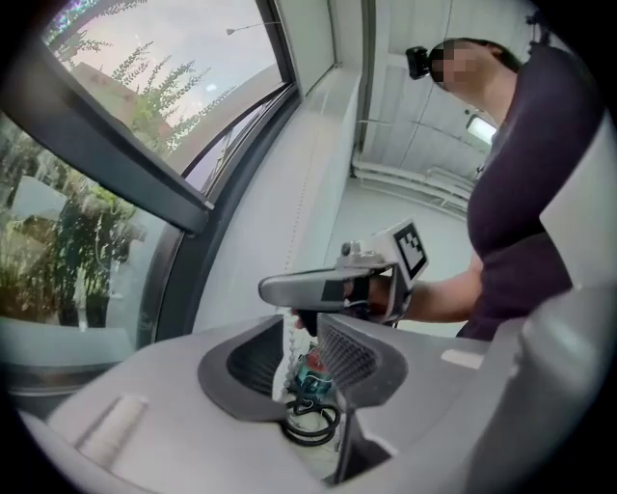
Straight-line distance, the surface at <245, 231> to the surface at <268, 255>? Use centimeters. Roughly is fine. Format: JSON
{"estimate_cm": 10}
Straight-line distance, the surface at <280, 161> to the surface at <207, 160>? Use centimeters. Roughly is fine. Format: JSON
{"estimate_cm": 28}
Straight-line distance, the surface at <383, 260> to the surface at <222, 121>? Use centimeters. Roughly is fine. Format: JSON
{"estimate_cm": 70}
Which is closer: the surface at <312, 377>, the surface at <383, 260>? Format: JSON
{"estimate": "surface at <383, 260>"}
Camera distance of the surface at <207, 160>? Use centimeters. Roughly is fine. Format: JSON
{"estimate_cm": 43}
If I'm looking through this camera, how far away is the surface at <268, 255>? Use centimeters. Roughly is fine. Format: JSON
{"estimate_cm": 35}
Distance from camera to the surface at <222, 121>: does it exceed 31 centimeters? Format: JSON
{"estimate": true}
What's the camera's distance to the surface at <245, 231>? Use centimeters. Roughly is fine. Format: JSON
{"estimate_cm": 38}
